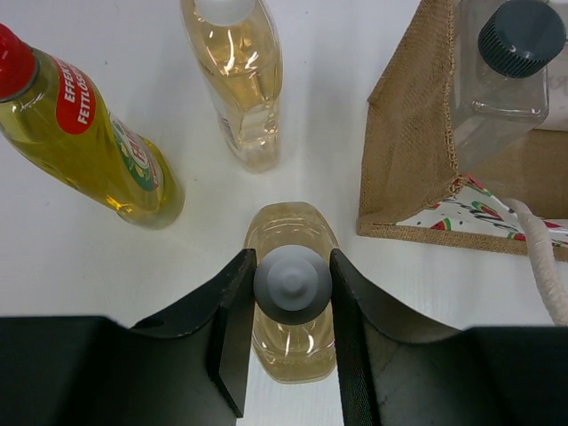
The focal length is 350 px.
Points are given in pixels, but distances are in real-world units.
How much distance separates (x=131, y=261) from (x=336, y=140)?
22.2 centimetres

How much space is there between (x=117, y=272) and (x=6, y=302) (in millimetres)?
97

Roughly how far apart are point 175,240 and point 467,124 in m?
0.25

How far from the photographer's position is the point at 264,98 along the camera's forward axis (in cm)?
20.6

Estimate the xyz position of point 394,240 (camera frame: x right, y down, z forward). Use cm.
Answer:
(9.8, 2.5, 32.0)

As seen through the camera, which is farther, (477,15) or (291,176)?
(291,176)

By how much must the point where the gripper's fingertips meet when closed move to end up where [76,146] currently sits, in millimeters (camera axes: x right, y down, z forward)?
(-109, -53, 27)

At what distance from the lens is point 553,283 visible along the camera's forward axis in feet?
0.48

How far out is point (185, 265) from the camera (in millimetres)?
309

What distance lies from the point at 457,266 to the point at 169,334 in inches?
12.19

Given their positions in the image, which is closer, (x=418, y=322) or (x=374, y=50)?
(x=418, y=322)

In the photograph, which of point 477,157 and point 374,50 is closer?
point 477,157

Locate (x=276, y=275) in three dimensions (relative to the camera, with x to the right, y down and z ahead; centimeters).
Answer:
(-0.4, 2.2, 12.3)

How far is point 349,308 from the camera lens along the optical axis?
0.09 meters

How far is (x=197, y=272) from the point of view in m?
0.31

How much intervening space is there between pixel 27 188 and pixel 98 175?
185mm

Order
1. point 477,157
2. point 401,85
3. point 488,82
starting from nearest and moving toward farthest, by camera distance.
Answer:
point 488,82 < point 477,157 < point 401,85

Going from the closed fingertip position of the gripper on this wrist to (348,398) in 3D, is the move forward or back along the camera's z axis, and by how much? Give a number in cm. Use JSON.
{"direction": "back", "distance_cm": 5.6}

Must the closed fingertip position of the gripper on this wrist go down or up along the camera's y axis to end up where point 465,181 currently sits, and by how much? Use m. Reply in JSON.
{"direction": "up", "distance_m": 0.035}

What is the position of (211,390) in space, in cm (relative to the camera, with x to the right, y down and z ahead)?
(-1.6, 3.7, 7.2)

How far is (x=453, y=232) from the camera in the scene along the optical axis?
0.31m

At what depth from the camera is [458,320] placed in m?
0.31

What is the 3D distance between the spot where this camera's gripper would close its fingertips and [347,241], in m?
0.18

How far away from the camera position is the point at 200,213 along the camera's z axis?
0.32 metres

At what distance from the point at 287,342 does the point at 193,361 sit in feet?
0.33

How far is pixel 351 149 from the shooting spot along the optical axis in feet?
1.11

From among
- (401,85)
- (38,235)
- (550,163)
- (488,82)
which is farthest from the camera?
(550,163)
